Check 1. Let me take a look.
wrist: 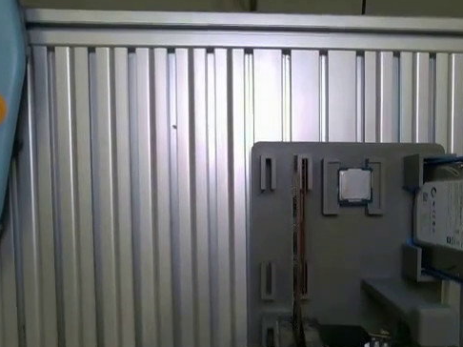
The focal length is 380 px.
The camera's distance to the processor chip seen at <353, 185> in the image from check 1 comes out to 379 mm.
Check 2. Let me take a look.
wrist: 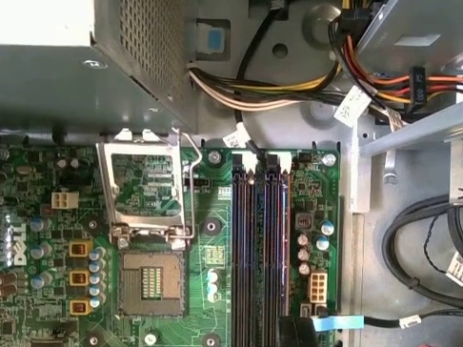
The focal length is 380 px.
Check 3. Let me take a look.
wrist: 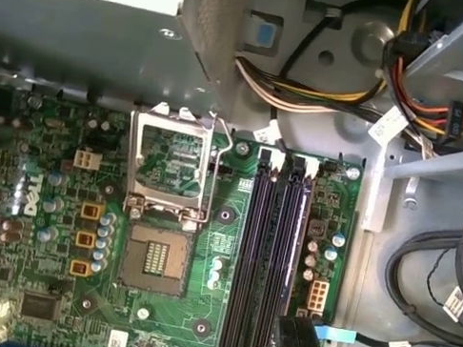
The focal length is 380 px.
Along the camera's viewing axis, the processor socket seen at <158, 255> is 239 mm out.
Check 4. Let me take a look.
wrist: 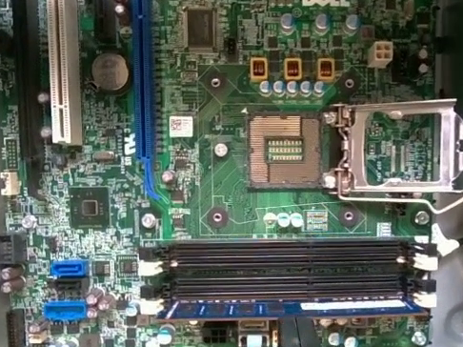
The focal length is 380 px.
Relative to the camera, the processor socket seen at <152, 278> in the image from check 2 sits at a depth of 238 mm.
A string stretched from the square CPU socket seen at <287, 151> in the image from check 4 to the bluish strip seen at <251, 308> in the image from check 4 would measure 88 mm.
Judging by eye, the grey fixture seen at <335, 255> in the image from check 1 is 393 mm from the camera.
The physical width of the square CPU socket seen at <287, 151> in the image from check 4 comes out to 39 mm.
